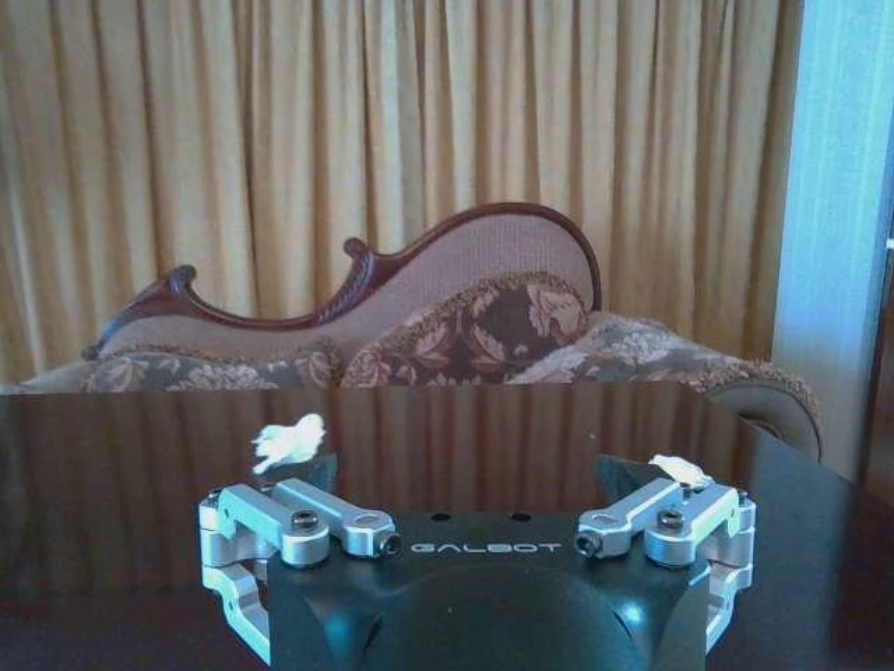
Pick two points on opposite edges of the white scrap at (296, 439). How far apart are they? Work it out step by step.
Real span ~ 5.6 cm
Edge pixels: (256, 451), (326, 432)
Apparent span = sqrt((326 - 256)**2 + (451 - 432)**2) = 73 px
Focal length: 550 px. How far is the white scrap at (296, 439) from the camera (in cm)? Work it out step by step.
Distance from the camera = focal length * real span / apparent span = 550 * 5.6 / 73 = 42.2 cm
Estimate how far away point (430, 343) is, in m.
1.56
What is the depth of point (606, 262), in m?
2.36
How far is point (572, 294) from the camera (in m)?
1.59
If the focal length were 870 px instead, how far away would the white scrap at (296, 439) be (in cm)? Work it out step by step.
Distance from the camera = focal length * real span / apparent span = 870 * 5.6 / 73 = 66.7 cm
